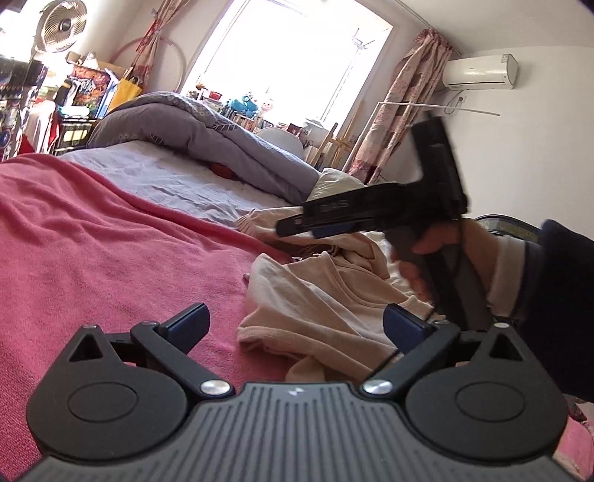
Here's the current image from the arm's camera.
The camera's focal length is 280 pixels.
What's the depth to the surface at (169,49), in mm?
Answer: 1703
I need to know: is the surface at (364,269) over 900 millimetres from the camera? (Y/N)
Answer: N
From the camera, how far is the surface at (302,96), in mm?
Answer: 2768
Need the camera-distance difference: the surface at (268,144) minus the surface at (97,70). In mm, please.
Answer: -185
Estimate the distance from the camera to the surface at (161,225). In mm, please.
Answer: 298
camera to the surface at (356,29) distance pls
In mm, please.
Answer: 2414
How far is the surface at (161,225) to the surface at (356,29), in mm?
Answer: 3298
